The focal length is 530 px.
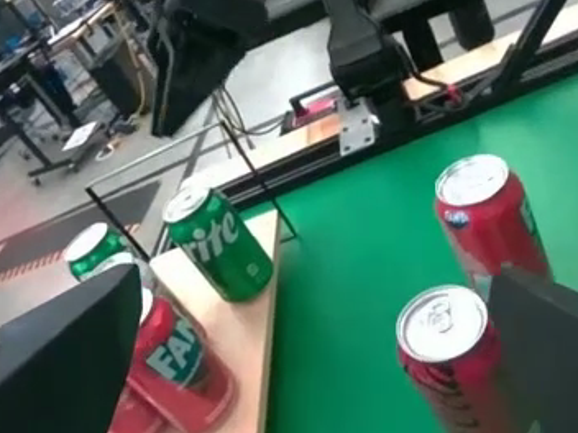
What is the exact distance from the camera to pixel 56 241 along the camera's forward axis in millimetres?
3310

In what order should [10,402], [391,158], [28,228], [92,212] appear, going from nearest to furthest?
[10,402] < [391,158] < [92,212] < [28,228]

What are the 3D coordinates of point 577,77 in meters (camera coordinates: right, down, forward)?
(0.340, -0.164, 0.632)

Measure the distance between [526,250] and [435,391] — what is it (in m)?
0.149

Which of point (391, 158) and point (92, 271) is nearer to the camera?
point (92, 271)

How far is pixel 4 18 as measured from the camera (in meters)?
3.818

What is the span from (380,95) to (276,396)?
1.285 ft

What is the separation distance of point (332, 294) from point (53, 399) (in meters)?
0.503

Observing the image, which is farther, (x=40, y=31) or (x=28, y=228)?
(x=40, y=31)

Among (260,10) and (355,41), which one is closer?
(260,10)

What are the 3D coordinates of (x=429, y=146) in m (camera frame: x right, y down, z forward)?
(0.176, -0.088, 0.675)

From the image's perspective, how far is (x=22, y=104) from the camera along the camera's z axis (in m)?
4.417

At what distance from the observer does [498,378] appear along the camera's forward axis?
0.307m

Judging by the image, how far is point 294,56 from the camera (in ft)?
11.973

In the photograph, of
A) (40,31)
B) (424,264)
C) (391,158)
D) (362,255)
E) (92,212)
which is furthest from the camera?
(40,31)

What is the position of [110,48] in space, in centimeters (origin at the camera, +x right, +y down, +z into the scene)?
(-152.7, -144.1, 443.7)

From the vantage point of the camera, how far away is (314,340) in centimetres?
53.0

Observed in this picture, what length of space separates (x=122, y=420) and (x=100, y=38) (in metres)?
4.998

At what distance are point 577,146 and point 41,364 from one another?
0.590 metres

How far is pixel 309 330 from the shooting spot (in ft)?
1.783

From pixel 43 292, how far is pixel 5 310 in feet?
0.928

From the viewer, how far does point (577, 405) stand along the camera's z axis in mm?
85

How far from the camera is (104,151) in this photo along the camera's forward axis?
4.181 m
